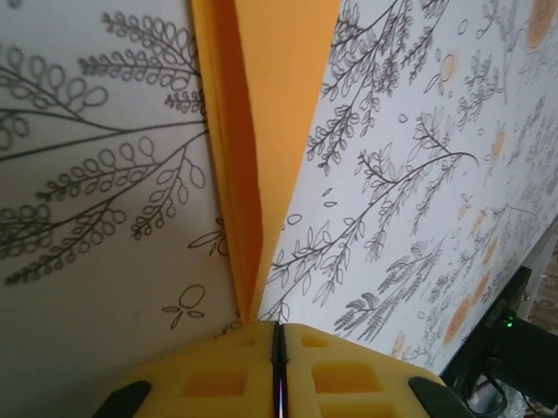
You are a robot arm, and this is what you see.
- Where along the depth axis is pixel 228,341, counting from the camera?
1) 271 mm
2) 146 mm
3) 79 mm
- 3
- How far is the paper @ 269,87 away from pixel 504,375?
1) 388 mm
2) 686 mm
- 1
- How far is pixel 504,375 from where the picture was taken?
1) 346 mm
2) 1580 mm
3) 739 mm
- 1
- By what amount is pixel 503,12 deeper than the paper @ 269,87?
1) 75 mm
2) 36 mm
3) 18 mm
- 1
